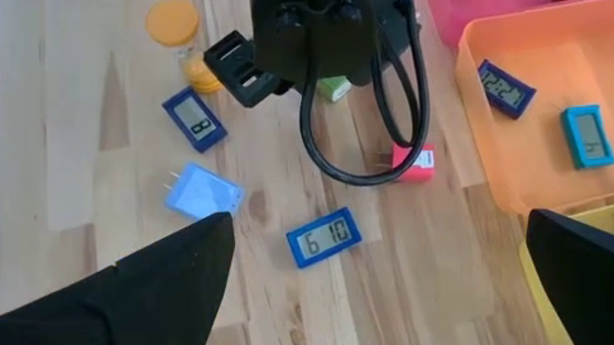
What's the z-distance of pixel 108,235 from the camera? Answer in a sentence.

From the lens, pixel 108,235 is about 409 mm away.

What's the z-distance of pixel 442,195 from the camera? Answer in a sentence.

From the lens, pixel 442,195 is about 389 mm away.

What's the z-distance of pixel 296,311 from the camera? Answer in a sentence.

From the lens, pixel 296,311 is about 375 mm away.

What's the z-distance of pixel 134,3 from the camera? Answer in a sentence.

From the lens, pixel 134,3 is about 477 mm away.

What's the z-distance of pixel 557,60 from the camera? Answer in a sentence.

From the lens, pixel 557,60 is about 413 mm away.

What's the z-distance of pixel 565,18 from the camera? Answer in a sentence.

From the lens, pixel 565,18 is about 376 mm away.

